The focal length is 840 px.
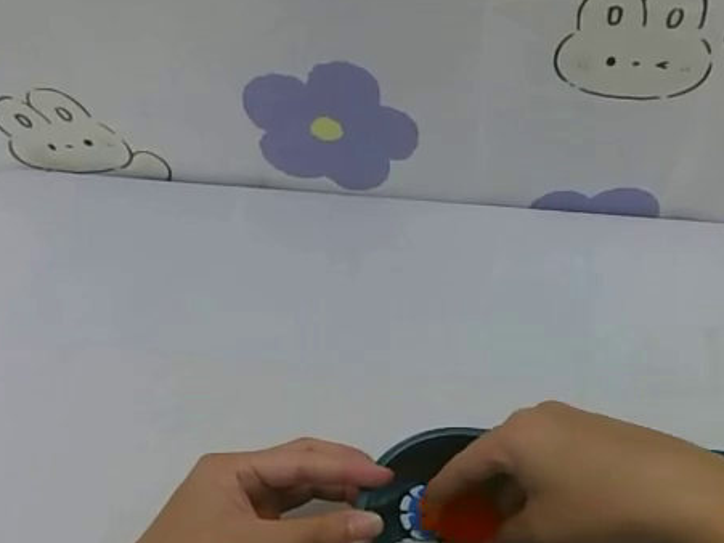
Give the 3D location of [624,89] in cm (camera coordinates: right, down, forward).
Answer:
(16.7, -12.7, 52.9)

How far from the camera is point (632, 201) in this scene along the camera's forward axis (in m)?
0.608

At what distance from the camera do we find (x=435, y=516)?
1.388 feet

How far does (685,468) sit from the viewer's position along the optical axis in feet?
1.014

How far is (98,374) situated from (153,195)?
16.6 cm

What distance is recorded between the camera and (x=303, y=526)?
0.379 meters

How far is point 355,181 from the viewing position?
0.640 meters

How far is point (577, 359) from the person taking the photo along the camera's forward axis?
0.533m

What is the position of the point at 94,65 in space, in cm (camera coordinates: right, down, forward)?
(-17.3, -14.9, 60.9)

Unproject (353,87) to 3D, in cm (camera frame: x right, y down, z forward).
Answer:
(-0.3, -13.2, 57.6)

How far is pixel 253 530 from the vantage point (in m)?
0.378

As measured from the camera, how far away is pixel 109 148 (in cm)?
66.9

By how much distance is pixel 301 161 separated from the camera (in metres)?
0.634
